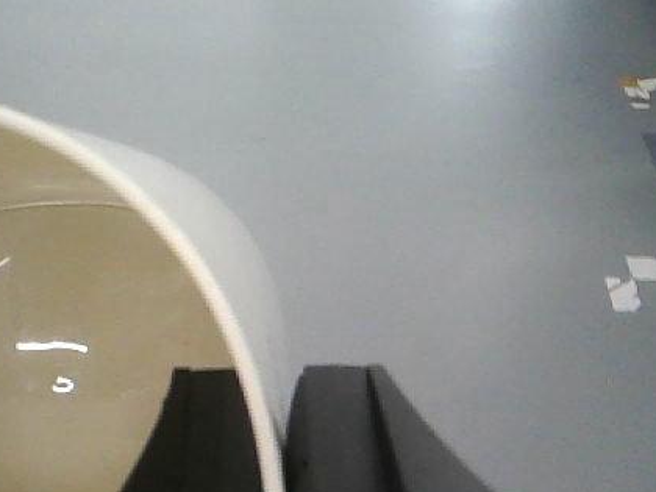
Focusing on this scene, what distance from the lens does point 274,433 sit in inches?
3.83

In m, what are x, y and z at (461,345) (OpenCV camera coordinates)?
(0.214, 0.160, 1.271)

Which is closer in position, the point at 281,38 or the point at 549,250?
the point at 549,250

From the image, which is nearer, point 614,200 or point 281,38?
point 614,200

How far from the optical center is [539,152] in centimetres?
157.0

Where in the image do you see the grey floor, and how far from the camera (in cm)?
(403, 50), 179.4 cm

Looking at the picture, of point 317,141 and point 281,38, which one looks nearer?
point 317,141

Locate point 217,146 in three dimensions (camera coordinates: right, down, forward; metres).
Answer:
(-0.226, -0.206, 1.571)

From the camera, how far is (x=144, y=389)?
18.0 centimetres

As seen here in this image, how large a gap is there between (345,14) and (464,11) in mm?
290

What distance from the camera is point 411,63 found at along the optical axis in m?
1.764

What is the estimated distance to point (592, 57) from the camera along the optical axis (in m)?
1.782

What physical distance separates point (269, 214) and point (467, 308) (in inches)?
15.79

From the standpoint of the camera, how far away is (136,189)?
104mm

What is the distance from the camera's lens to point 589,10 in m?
1.903

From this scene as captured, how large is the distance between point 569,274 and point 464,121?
0.427 metres

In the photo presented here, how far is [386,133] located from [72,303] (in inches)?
57.43

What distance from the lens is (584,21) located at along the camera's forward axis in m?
1.874
